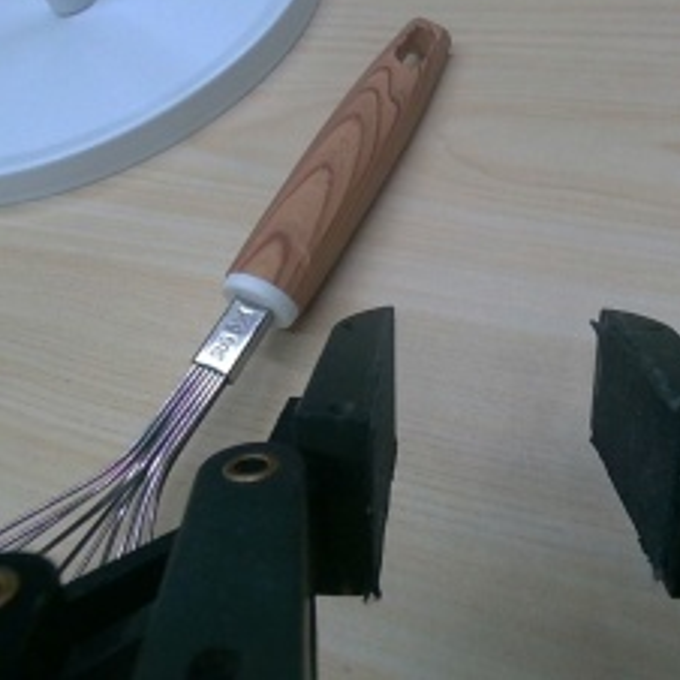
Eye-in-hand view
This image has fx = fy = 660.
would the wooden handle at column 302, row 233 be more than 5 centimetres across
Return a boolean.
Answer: false
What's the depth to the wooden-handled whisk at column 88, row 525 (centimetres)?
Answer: approx. 15 centimetres
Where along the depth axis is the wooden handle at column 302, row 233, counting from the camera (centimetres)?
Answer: approx. 17 centimetres
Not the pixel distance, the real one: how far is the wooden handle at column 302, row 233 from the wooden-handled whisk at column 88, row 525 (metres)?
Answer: approx. 0.09 metres
